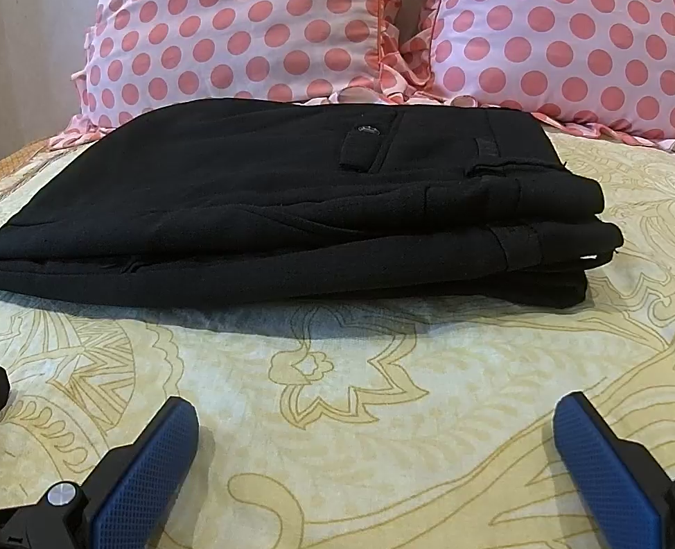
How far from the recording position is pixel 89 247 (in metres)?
0.159

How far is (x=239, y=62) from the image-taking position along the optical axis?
1.391 feet

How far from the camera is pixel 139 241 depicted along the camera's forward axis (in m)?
0.152

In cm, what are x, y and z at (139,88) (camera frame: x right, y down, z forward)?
(-24.8, -22.7, 45.1)

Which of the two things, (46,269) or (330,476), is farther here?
(46,269)

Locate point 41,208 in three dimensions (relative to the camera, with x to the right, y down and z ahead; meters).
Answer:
(-0.182, -0.040, 0.213)

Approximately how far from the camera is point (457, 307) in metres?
0.151

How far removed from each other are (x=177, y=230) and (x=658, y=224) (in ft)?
0.826

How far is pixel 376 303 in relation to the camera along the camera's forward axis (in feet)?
0.514

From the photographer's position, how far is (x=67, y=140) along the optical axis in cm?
49.1

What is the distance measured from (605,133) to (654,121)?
66 mm

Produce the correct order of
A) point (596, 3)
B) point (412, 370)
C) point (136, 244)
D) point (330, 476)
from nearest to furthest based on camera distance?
point (330, 476)
point (412, 370)
point (136, 244)
point (596, 3)

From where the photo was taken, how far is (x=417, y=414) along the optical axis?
0.113m

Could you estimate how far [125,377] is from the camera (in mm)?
131

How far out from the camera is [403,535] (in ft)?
0.272

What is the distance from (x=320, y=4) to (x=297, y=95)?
4.33 inches

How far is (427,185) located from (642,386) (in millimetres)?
99

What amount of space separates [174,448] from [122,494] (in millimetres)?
25

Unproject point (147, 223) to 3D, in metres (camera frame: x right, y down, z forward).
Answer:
(-0.074, -0.020, 0.153)

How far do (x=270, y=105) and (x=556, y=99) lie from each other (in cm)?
28.6

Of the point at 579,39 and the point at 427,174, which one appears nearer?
the point at 427,174

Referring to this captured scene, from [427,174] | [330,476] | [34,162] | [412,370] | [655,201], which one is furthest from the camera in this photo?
[34,162]

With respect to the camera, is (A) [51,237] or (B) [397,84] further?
(B) [397,84]
